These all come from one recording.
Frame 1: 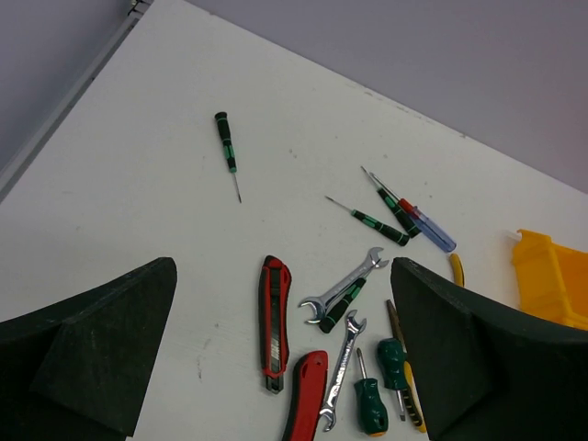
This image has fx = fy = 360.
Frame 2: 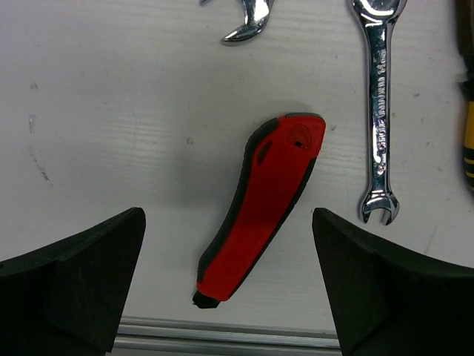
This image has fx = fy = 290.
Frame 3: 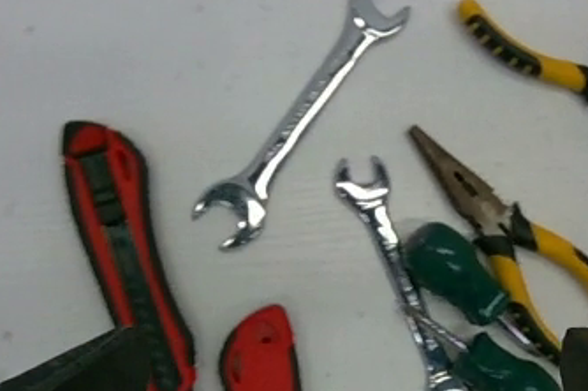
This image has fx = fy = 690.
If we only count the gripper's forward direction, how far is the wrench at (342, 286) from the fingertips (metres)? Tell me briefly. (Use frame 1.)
Roughly 0.16 metres ahead of the tips.
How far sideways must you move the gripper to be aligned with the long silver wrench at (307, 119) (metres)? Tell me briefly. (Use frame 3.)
My estimate is 0.03 metres to the left.
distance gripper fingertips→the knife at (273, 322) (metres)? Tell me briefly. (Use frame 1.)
My estimate: 0.28 metres.
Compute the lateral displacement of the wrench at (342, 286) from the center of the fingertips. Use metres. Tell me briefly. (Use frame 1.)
It comes to 0.07 metres to the right.
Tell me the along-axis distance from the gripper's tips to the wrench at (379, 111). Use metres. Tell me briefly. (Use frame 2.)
About 0.05 metres, forward only.
